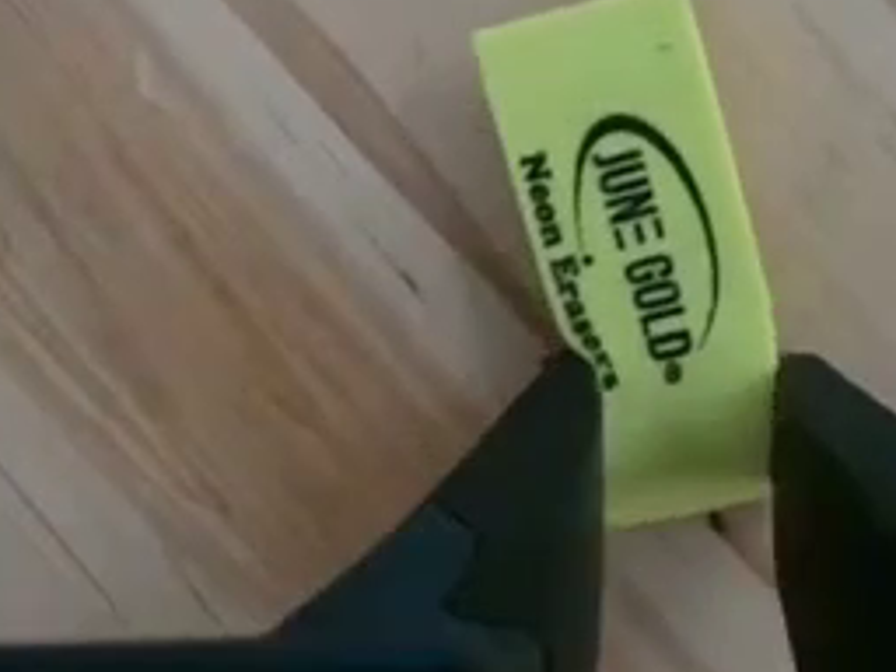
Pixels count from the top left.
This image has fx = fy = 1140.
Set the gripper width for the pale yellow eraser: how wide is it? 1.8 cm.
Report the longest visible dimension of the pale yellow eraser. 4.5 cm.
